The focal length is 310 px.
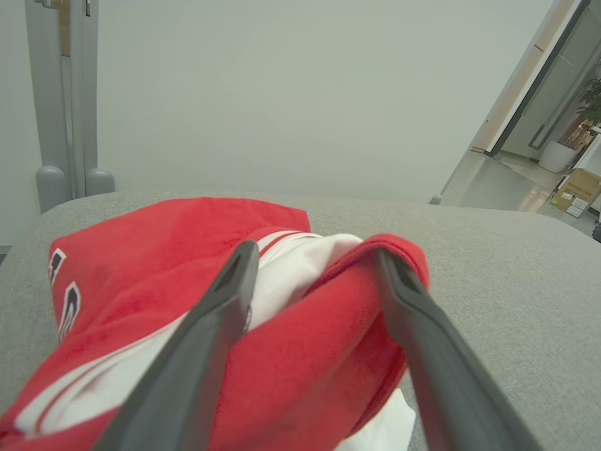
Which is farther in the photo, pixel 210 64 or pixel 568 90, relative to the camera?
pixel 568 90

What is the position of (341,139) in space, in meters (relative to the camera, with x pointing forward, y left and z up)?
(0.713, -0.095, 0.200)

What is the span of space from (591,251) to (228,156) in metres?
0.750

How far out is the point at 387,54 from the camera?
63.4 centimetres

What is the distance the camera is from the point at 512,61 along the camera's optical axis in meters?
0.802

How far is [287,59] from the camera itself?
1.819 ft

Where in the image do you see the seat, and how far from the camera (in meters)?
(530, 300), 0.336 meters

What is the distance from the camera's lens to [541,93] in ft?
10.264

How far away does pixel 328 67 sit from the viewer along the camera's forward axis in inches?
23.48

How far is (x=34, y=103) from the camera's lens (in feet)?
1.429

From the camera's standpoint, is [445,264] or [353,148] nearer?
[445,264]

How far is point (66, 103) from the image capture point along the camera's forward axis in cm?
45.4

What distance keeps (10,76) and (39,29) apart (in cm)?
7.8

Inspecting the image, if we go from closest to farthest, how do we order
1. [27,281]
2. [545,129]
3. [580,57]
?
[27,281], [580,57], [545,129]

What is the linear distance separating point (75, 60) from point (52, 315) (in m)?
0.414

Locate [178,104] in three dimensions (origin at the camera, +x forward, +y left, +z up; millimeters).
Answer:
(522, 208, 206)

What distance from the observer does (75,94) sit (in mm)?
453

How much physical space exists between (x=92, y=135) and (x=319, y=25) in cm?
43.1
